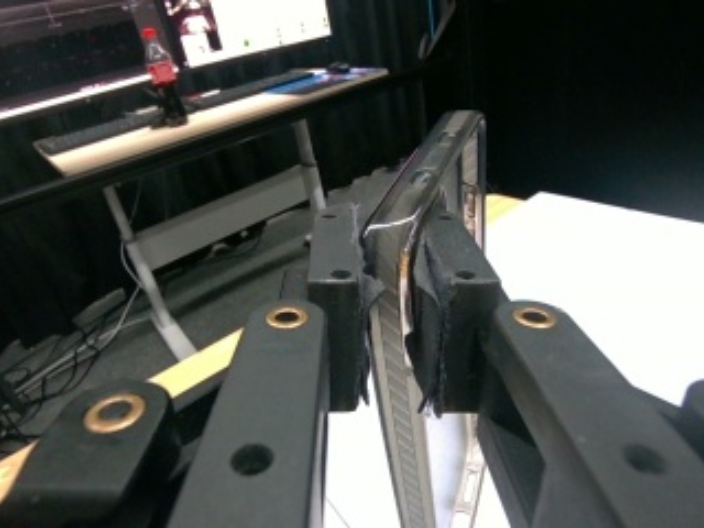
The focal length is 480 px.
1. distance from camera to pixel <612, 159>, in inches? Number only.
47.6
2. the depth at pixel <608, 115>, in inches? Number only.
46.1
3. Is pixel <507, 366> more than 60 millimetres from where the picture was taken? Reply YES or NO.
YES
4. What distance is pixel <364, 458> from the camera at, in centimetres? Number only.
35.8
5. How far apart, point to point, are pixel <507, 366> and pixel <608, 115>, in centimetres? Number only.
131.2
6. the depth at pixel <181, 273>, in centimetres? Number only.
216.0
